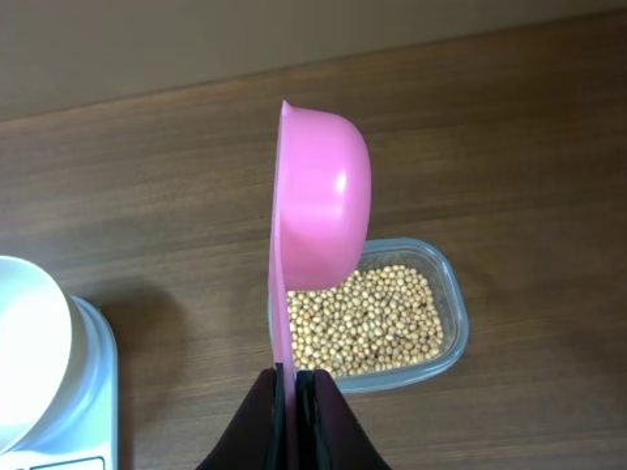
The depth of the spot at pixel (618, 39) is 550 millimeters.
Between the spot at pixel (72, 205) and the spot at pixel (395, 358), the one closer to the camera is the spot at pixel (395, 358).
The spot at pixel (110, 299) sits 439 millimeters from the camera.
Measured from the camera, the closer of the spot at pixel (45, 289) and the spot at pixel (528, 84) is the spot at pixel (45, 289).
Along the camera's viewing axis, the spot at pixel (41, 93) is 516 millimeters out.
